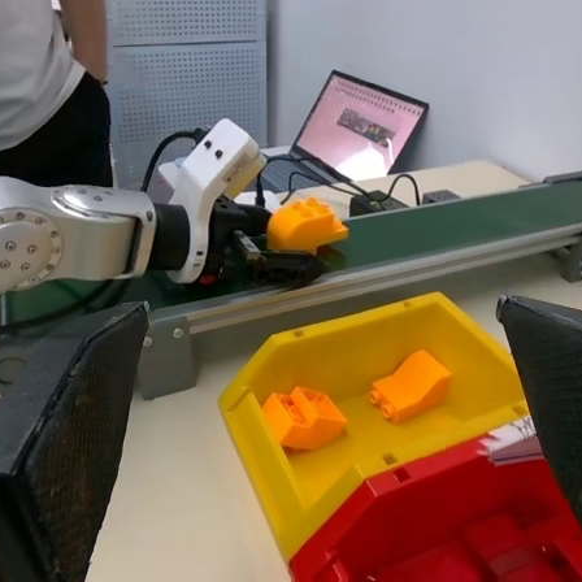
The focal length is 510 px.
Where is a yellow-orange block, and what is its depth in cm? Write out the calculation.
Position in the image: (416, 387)
Endpoints: (382, 413), (443, 367)
Span in pixels = sqrt((443 - 382)^2 + (413 - 367)^2) = 76 px
Real span ≈ 5.6 cm
Depth = focal length * real span / span in pixels = 510 * 5.6 / 76 = 37.6 cm
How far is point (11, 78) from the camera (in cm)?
74.4
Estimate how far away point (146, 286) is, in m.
0.396
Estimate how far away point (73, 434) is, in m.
0.067
